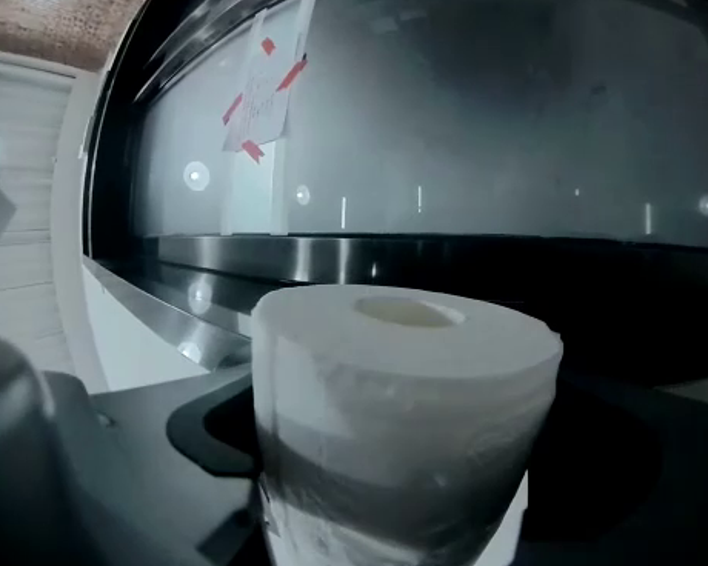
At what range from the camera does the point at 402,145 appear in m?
0.345

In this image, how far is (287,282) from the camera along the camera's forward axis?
0.486 meters

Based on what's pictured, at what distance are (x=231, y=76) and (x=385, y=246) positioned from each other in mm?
731

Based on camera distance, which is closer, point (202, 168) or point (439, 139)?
point (439, 139)

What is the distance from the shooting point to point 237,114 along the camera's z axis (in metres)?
0.527

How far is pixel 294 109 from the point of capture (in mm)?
435

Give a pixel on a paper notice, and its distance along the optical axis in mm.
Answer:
(265,94), 471 mm

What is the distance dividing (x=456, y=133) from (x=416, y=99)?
98 millimetres

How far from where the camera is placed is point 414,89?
31.3 centimetres

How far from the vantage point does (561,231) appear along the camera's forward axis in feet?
0.839

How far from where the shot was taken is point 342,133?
39.2 centimetres

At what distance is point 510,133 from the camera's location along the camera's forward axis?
0.851ft

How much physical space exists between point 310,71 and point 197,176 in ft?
1.589

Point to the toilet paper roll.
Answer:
(399, 440)

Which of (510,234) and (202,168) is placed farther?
(202,168)

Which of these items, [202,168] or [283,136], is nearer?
[283,136]

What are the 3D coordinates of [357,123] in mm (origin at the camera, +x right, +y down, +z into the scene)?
(-3, -292, 374)

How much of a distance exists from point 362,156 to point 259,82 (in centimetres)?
41.1

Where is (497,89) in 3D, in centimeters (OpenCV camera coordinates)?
(21.8, -30.9, 25.0)
